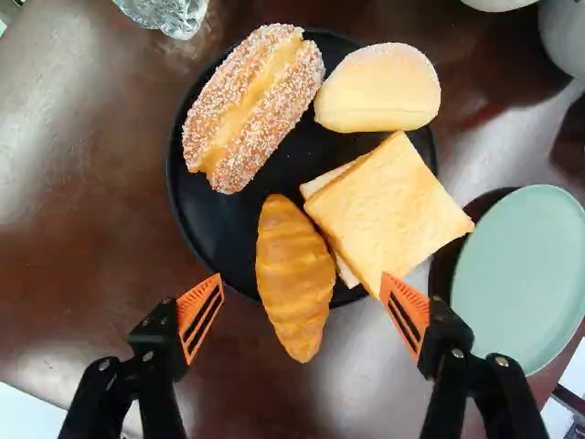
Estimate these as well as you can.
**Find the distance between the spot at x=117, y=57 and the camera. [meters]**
0.172 meters

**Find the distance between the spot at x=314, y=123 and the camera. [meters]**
0.206 meters

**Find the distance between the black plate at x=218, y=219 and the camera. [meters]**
0.195 meters

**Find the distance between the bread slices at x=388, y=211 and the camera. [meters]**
0.186 meters

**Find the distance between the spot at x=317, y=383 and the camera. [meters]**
0.239 meters

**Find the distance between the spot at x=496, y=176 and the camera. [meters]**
0.260 meters

